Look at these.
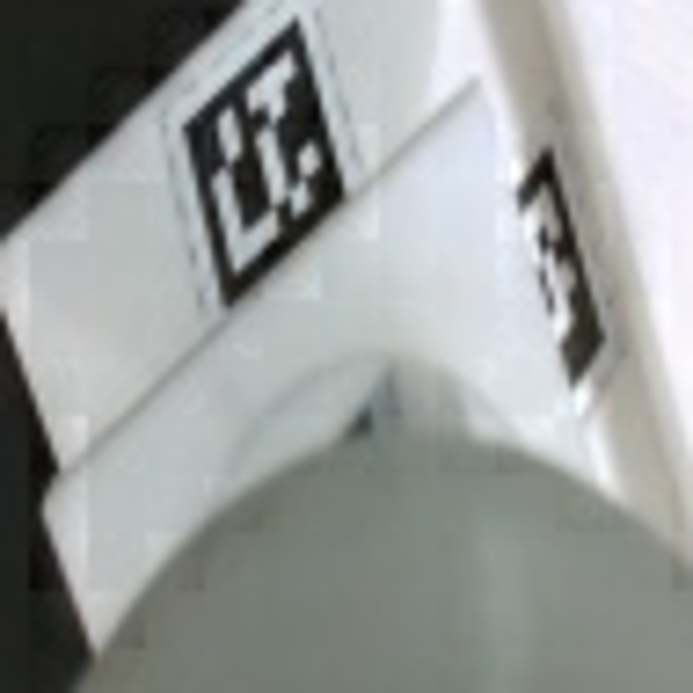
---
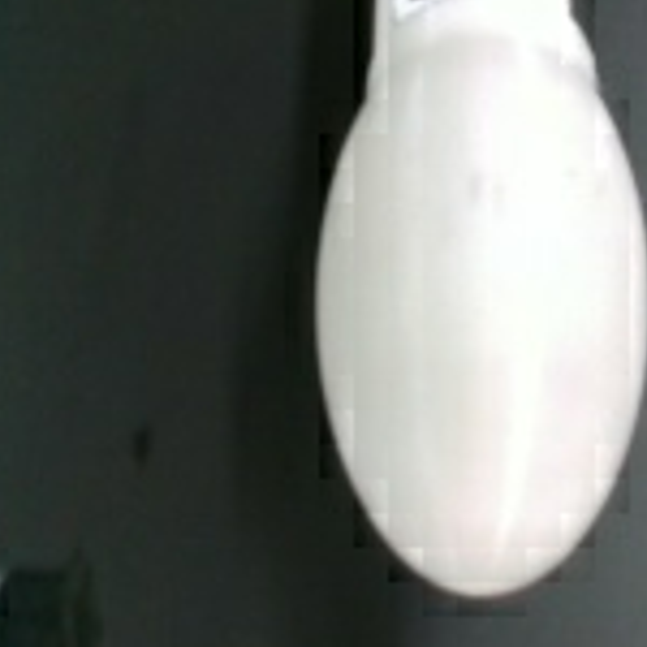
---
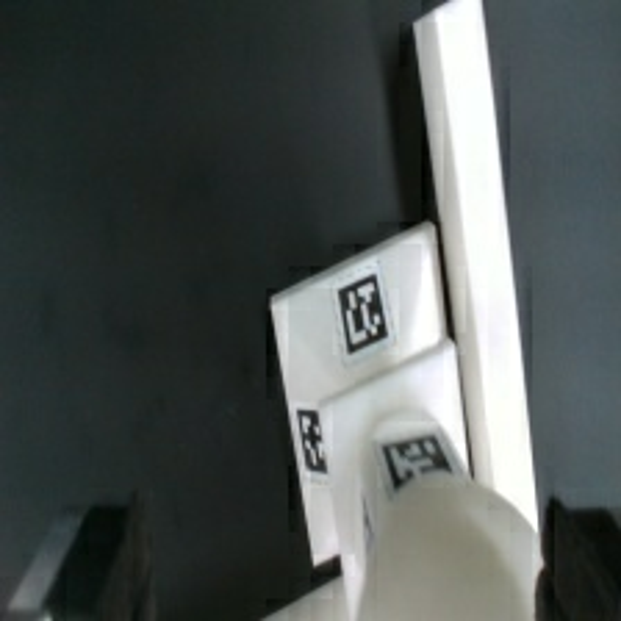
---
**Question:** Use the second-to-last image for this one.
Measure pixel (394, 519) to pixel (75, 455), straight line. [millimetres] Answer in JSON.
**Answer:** {"answer_mm": 80}

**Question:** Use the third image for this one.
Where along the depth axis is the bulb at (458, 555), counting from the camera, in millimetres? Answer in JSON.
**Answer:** {"answer_mm": 109}

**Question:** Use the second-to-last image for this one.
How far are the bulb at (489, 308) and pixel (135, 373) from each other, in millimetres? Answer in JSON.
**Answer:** {"answer_mm": 88}

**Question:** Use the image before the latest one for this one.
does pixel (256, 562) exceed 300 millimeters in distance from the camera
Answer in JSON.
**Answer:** {"answer": false}

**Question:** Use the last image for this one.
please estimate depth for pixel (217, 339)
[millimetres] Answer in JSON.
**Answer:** {"answer_mm": 226}

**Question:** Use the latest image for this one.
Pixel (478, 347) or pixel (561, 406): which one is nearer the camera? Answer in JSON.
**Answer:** {"answer": "pixel (478, 347)"}

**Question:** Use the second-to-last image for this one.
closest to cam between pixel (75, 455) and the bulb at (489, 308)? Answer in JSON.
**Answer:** {"answer": "bulb at (489, 308)"}

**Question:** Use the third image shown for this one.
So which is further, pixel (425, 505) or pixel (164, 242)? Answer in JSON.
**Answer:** {"answer": "pixel (164, 242)"}

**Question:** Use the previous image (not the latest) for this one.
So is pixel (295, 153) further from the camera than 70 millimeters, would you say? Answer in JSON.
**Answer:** {"answer": true}

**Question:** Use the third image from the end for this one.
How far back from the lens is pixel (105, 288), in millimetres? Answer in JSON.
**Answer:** {"answer_mm": 177}

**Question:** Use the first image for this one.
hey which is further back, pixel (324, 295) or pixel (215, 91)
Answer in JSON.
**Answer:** {"answer": "pixel (215, 91)"}

